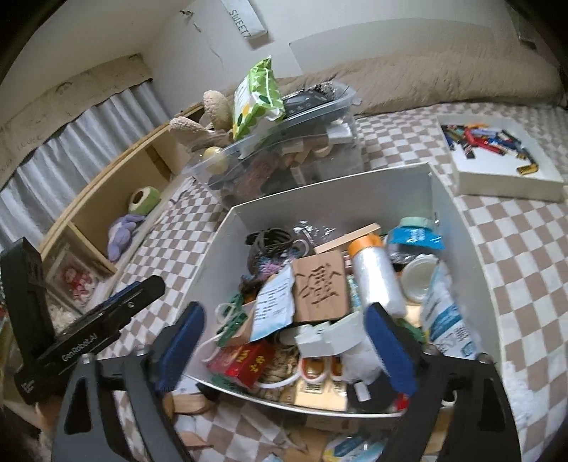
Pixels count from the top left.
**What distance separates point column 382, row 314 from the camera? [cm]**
Looks like 9.0 cm.

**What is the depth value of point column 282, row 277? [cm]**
Somewhere near 25.7 cm.

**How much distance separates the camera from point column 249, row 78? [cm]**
30.8 cm from the camera.

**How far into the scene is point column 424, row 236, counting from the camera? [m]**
About 0.205 m.

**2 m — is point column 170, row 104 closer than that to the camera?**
Yep.

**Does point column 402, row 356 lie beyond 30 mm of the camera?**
Yep.

